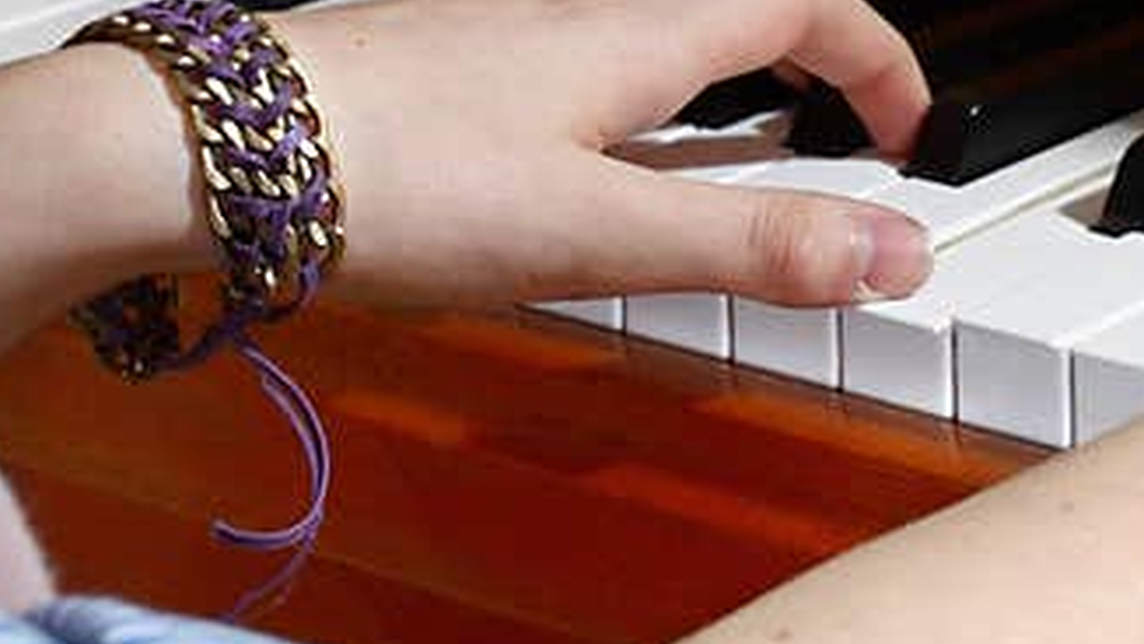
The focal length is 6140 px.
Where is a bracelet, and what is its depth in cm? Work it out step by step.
Pixel: (243, 222)
Edges: (215, 5), (271, 600)
Apparent size = √((271 - 215)² + (600 - 5)²) = 598 px
Physical size ≈ 9.8 cm
Depth = focal length × physical size / apparent size = 6140 × 9.8 / 598 = 100.6 cm
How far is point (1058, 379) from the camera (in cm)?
99.7
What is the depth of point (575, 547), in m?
1.048
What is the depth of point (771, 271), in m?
1.006
